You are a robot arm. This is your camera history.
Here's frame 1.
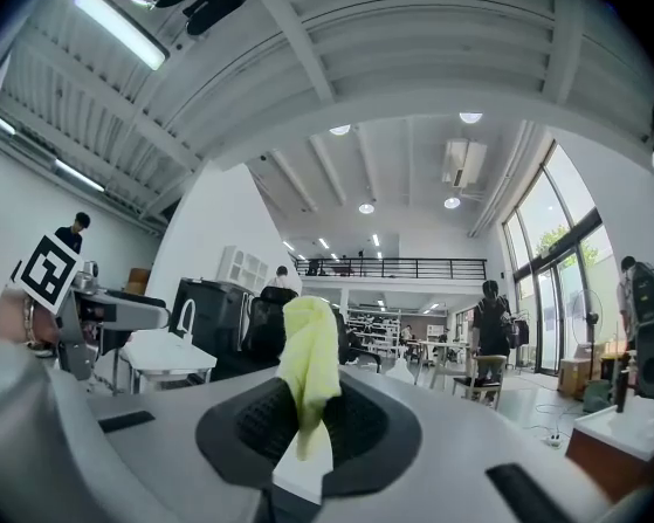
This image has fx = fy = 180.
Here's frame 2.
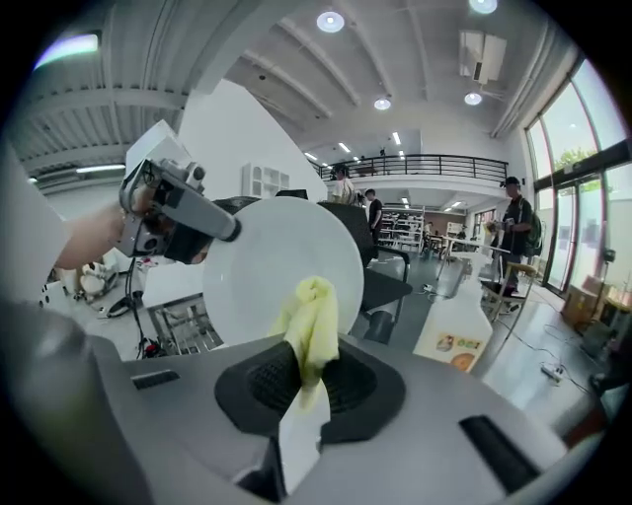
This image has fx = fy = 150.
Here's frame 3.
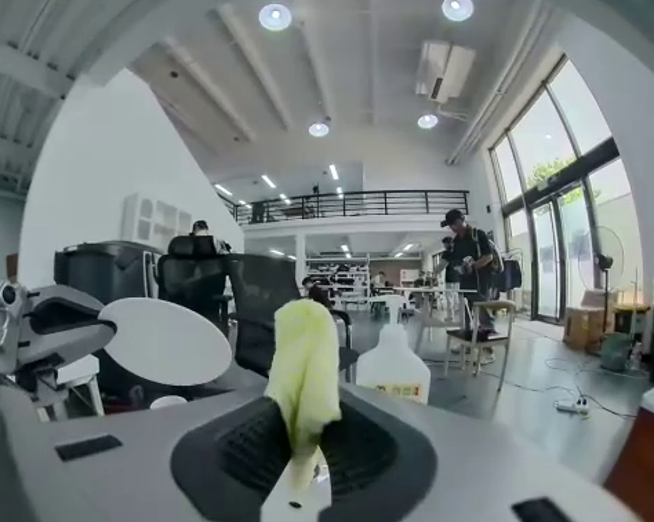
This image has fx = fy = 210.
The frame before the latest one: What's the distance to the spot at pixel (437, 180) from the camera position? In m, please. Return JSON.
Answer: {"estimate_m": 3.72}
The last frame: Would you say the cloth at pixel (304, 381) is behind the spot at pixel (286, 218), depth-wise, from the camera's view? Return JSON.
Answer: {"estimate": false}
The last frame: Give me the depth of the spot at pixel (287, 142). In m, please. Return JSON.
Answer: {"estimate_m": 6.11}
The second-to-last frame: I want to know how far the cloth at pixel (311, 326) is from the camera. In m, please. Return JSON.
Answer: {"estimate_m": 0.09}
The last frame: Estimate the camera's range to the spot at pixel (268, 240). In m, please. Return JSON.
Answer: {"estimate_m": 6.43}
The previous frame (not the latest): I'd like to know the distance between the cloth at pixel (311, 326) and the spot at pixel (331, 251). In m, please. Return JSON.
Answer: {"estimate_m": 0.06}
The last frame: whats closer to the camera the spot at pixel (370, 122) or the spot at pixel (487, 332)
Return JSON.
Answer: {"estimate": "spot at pixel (487, 332)"}
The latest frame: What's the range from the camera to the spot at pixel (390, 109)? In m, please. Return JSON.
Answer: {"estimate_m": 5.12}
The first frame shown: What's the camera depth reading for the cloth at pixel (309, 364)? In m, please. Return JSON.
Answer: {"estimate_m": 0.08}
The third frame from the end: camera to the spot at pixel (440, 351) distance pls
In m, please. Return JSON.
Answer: {"estimate_m": 1.67}
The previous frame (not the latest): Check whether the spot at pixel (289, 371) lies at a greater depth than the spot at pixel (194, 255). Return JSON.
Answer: {"estimate": false}
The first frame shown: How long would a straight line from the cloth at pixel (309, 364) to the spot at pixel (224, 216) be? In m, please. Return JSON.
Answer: {"estimate_m": 3.20}
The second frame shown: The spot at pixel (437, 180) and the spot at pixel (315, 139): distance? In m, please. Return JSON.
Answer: {"estimate_m": 5.17}
